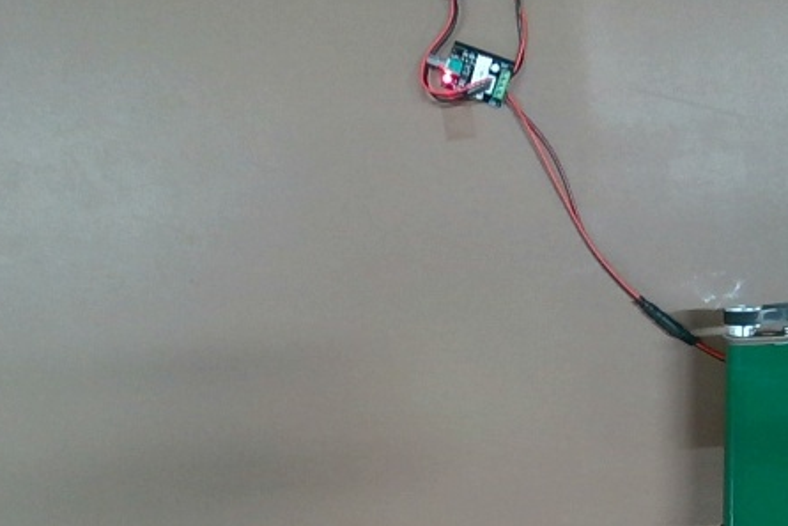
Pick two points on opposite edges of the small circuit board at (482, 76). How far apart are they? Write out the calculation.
True span ≈ 4.9 cm
Opposite edges: (446, 63), (508, 85)
Apparent span = √((508 − 446)² + (85 − 63)²) = 66 px
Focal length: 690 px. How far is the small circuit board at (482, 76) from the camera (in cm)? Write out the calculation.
Distance = focal length × true span / apparent span = 690 × 4.9 / 66 = 51.2 cm
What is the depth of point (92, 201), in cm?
55.2
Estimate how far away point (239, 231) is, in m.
0.554
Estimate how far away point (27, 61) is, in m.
0.532
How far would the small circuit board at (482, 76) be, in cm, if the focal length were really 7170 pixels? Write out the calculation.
Distance = focal length × true span / apparent span = 7170 × 4.9 / 66 = 532.3 cm
